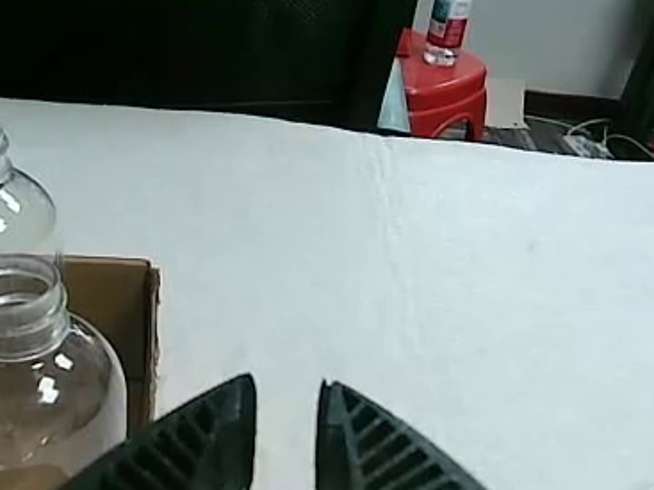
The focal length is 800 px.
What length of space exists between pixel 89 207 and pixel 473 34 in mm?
2030

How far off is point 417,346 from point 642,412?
89 mm

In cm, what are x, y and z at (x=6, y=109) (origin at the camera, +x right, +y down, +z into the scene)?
(-17.5, -7.4, 43.7)

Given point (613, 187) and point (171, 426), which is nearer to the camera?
point (171, 426)

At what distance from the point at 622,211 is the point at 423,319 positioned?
0.540 ft

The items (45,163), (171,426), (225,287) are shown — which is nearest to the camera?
(171,426)

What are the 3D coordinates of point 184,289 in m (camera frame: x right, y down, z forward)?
(-0.059, 0.019, 0.332)

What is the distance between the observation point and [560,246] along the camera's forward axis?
40.2 cm

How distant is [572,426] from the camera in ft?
0.981

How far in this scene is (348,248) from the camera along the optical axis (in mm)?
374

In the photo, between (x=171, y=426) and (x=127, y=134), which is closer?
(x=171, y=426)

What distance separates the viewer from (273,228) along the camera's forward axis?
378mm

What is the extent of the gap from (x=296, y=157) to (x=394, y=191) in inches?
2.25

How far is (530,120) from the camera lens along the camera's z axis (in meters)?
2.424

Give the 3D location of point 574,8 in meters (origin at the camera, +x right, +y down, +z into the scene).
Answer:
(0.673, -0.644, 2.245)

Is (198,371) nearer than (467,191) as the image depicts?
Yes

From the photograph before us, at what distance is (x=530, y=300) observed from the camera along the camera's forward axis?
36.1 centimetres

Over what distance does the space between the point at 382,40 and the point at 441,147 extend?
6.88 inches

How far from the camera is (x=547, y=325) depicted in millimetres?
347

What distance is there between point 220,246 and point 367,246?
0.070 m

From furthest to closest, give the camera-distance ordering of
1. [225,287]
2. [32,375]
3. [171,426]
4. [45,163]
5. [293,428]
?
1. [45,163]
2. [225,287]
3. [293,428]
4. [32,375]
5. [171,426]

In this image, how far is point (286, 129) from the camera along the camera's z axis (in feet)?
1.515

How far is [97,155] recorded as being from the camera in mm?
411
